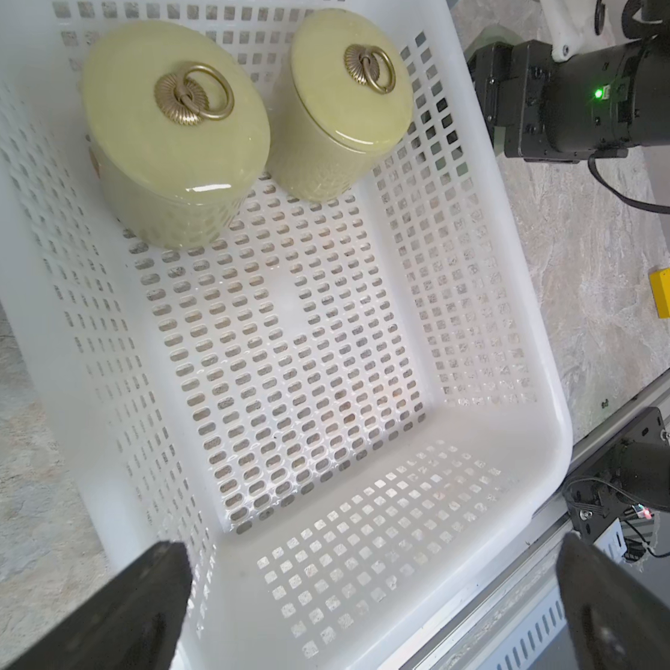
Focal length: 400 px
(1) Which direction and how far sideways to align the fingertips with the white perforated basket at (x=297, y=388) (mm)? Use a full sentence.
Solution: Measured sideways from the fingers, the position of the white perforated basket at (x=297, y=388) is 59 mm to the left.
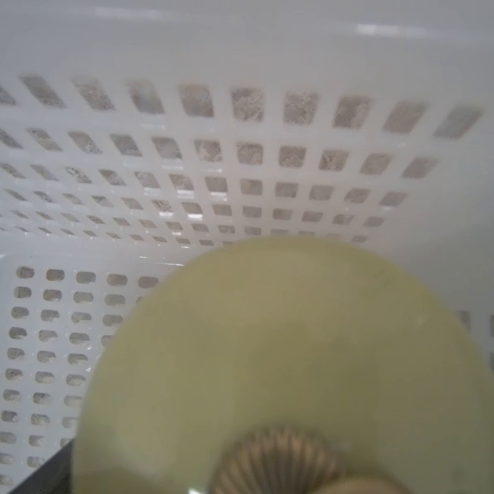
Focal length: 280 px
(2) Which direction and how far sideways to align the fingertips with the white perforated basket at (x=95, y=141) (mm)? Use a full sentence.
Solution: Measured sideways from the fingers, the position of the white perforated basket at (x=95, y=141) is 39 mm to the left.
